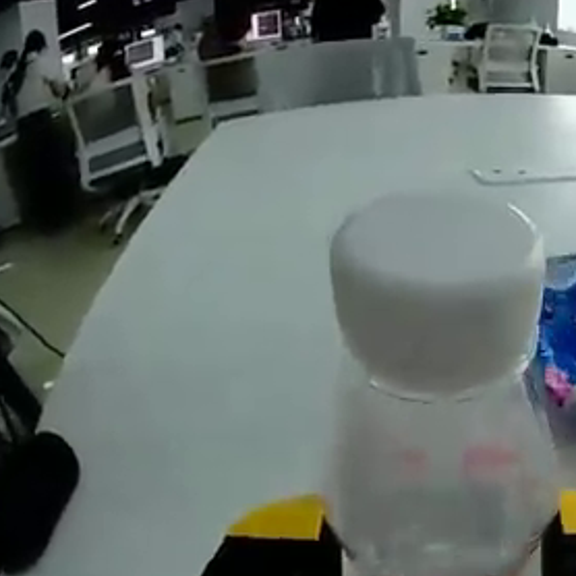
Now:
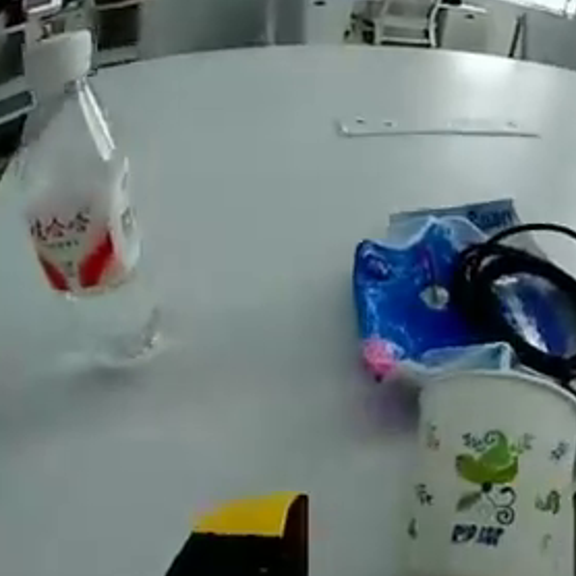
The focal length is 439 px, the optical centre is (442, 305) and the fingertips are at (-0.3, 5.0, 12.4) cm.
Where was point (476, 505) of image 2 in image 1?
out of view
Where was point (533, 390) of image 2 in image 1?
out of view
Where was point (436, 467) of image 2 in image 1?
out of view
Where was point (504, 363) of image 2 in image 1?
out of view
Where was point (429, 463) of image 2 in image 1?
out of view
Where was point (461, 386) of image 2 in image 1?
out of view
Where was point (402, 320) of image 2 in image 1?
[570, 353]
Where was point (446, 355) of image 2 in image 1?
out of view
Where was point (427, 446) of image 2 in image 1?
out of view
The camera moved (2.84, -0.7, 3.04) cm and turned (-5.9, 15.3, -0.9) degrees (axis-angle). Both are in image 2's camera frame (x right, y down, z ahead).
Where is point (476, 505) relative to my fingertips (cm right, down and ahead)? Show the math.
Same point in image 1: out of view, so can't triangulate
Depth ~ 13.6 cm
Right of the camera ~ 1.2 cm
Down from the camera ~ 6.7 cm
Offset = (right, down, depth) - fingertips = (1.2, 6.7, 13.6) - (-0.3, 5.0, 12.4) = (1.5, 1.7, 1.2) cm
If I closed now, would that point be between the fingertips? maybe
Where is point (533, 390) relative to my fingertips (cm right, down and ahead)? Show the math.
Same point in image 1: out of view, so can't triangulate
Depth ~ 16.5 cm
Right of the camera = (x - centre x) * depth / focal length = (533 - 442) * 16.5 / 439 = 3.4 cm
Down from the camera = (y - centre y) * depth / focal length = (390 - 305) * 16.5 / 439 = 3.2 cm
Offset = (right, down, depth) - fingertips = (3.4, 3.2, 16.5) - (-0.3, 5.0, 12.4) = (3.7, -1.8, 4.1) cm
If I closed now, would that point be between the fingertips? no
